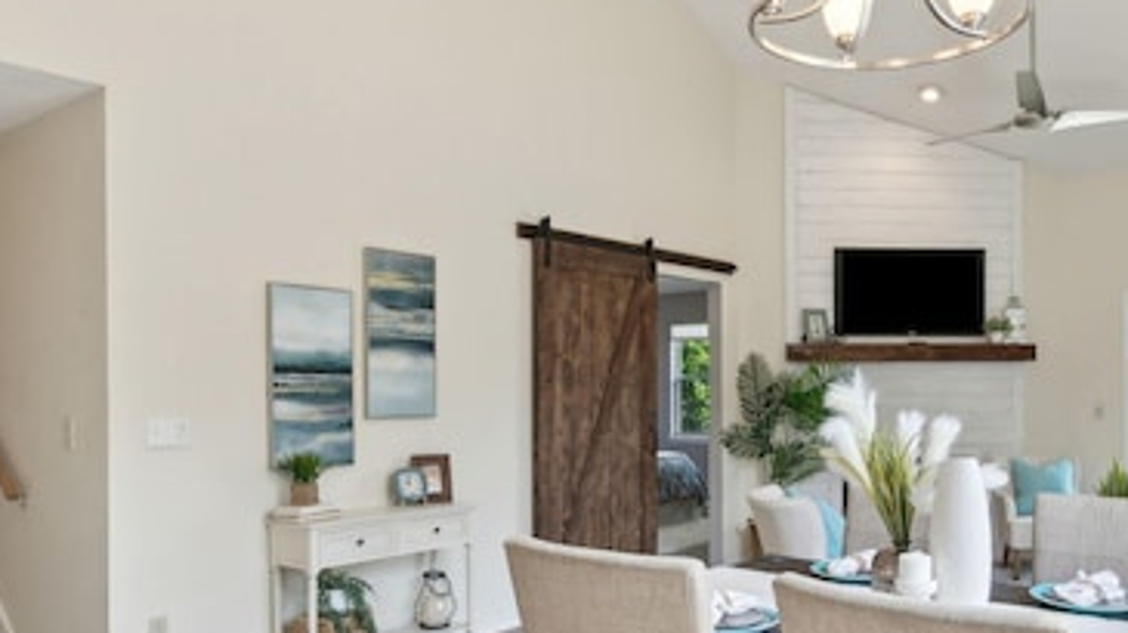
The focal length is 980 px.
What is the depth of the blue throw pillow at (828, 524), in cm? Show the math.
Opposite edges: (822, 498), (837, 557)
Physical span: about 27.4 cm
Apparent span = sqrt((837 - 822)^2 + (557 - 498)^2) = 61 px
Depth = focal length * physical span / apparent span = 980 * 27.4 / 61 = 440.2 cm
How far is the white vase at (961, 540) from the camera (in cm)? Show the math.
Opposite edges: (961, 456), (960, 604)
Physical span: about 33.3 cm
Apparent span = sqrt((961 - 960)^2 + (604 - 456)^2) = 148 px
Depth = focal length * physical span / apparent span = 980 * 33.3 / 148 = 220.5 cm
